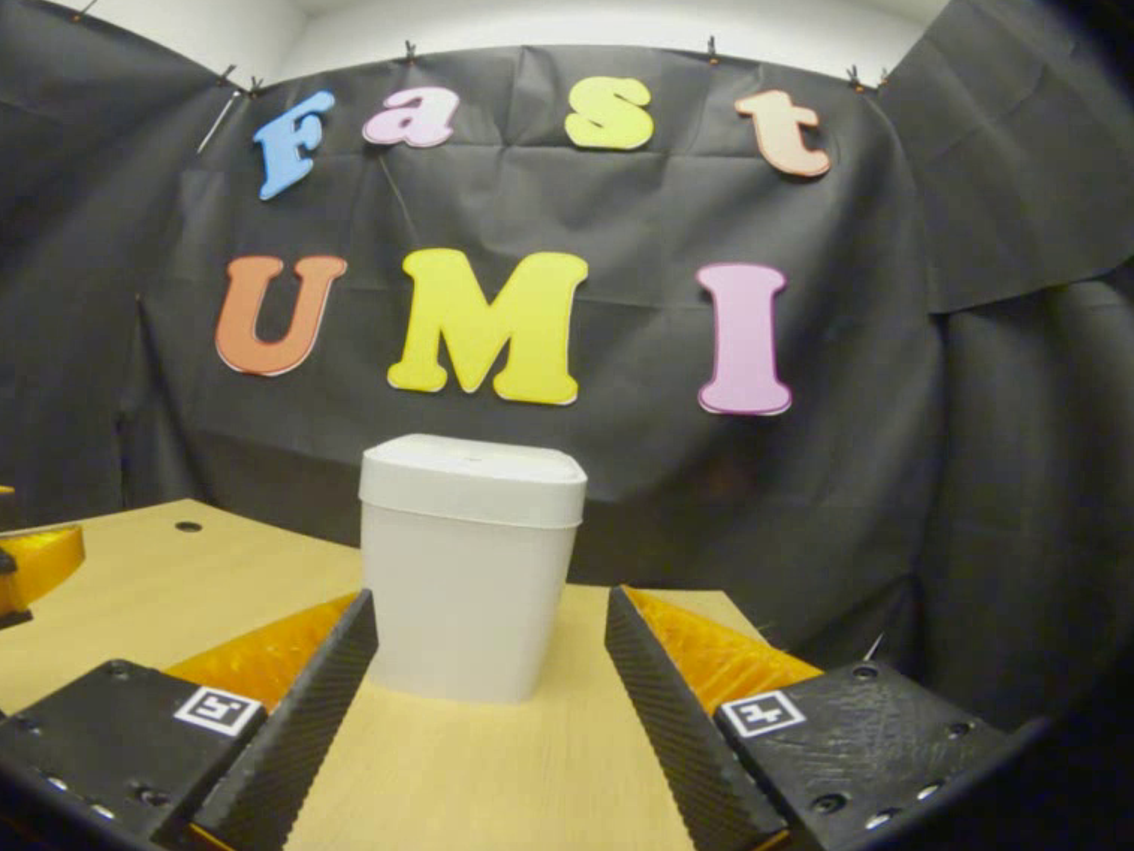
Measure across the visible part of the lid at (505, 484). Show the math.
Physical size ≈ 18.8 cm
Opposite edges: (363, 468), (584, 493)
Size in pixels = sqrt((584 - 363)^2 + (493 - 468)^2) = 222 px
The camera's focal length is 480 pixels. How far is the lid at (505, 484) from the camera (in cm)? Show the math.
Depth = focal length * physical size / size in pixels = 480 * 18.8 / 222 = 40.6 cm
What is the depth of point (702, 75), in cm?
77.8
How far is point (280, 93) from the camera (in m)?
0.980
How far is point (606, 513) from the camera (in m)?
0.761
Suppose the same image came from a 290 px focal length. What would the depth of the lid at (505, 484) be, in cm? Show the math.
Depth = focal length * physical size / size in pixels = 290 * 18.8 / 222 = 24.6 cm
